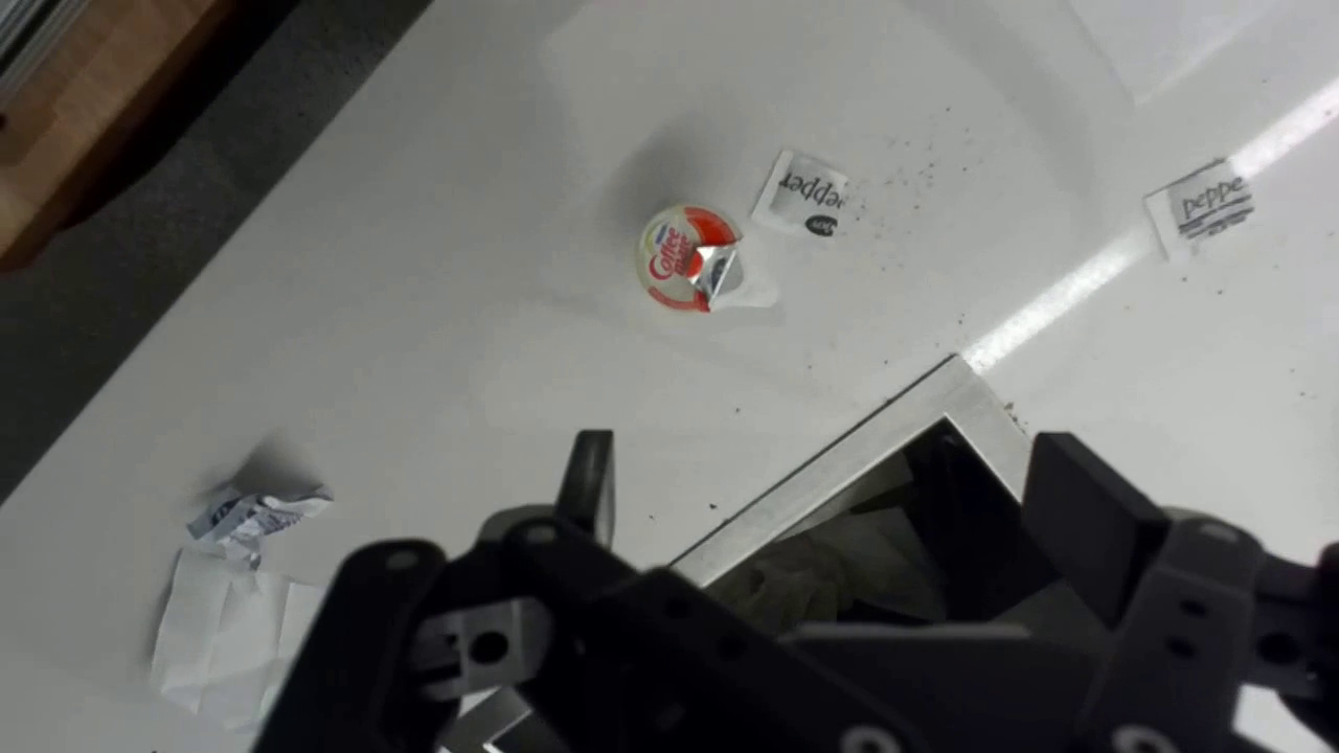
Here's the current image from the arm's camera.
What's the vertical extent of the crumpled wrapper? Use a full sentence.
As it sits, the crumpled wrapper is 1.7 centimetres tall.
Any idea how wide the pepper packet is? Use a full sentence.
The pepper packet is approximately 2.9 centimetres in width.
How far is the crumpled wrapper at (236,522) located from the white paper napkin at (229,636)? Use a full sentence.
Between the crumpled wrapper at (236,522) and the white paper napkin at (229,636), the distance is 6.9 centimetres.
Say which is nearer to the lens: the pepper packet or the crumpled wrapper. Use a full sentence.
Of the pepper packet and the crumpled wrapper, nearest the camera position is the pepper packet.
